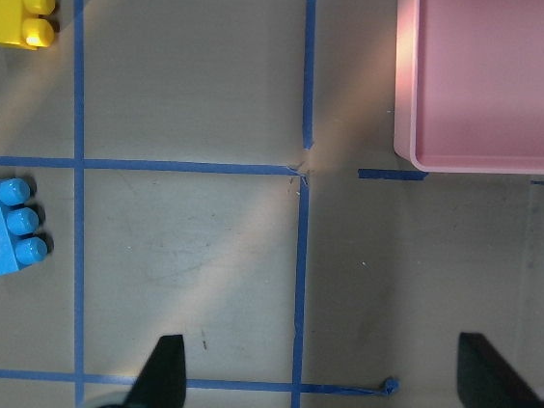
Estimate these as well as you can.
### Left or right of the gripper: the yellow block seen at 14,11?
Confirmed: left.

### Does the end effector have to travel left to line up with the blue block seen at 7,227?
Yes

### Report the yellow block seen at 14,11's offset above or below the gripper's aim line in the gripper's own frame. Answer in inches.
Go 7.4 in up.

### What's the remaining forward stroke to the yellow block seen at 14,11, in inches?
Close to 11.4 in.

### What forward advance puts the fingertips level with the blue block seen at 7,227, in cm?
The blue block seen at 7,227: 28.8 cm.

